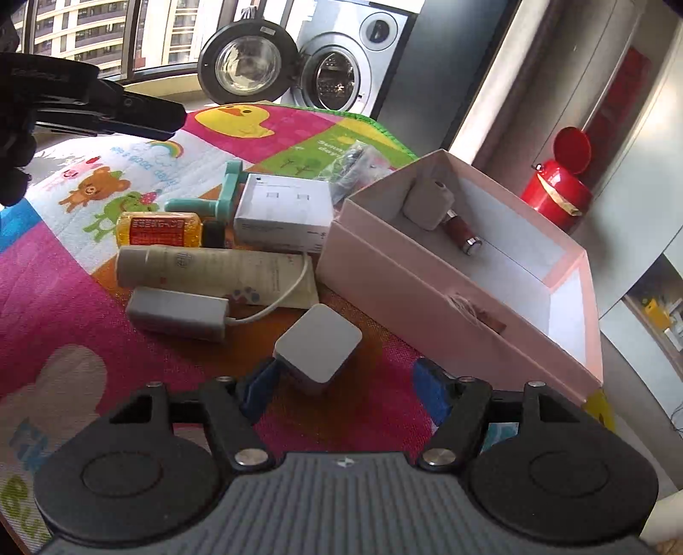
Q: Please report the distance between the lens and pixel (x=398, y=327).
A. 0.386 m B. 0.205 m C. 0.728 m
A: B
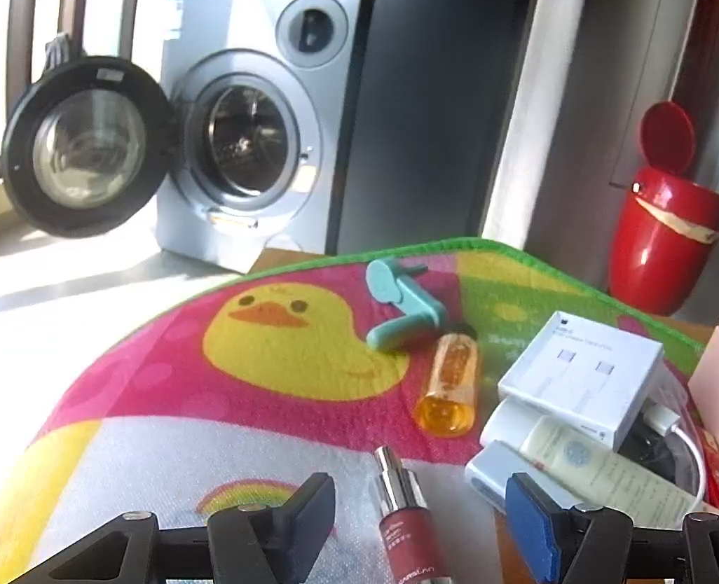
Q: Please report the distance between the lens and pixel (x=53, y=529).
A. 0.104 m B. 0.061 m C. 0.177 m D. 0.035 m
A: C
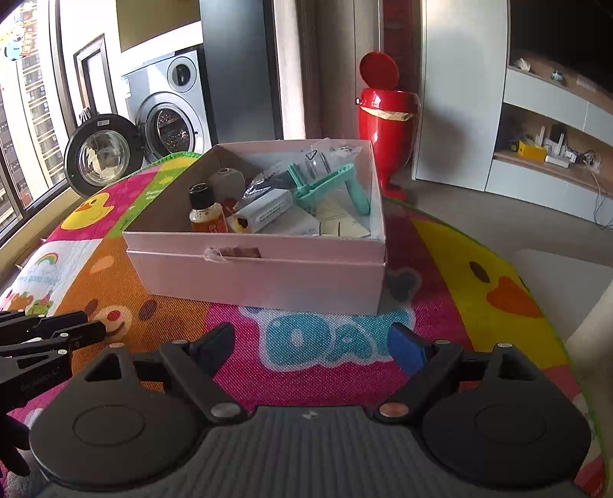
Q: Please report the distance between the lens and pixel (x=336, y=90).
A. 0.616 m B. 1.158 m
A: B
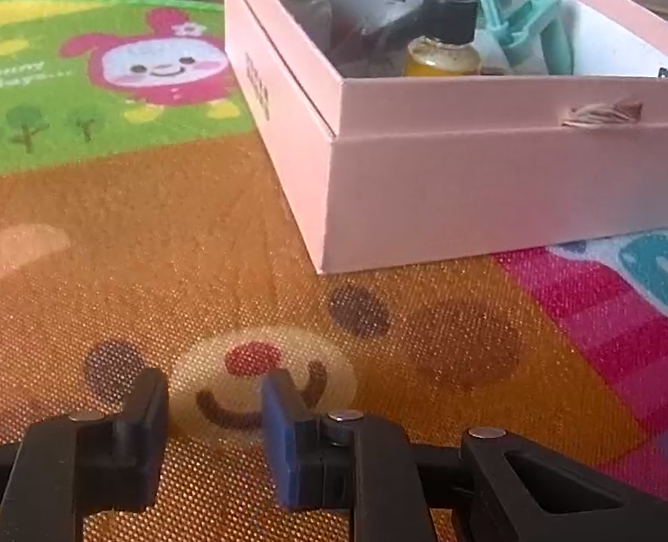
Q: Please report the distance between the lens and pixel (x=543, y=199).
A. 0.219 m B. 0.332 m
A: A
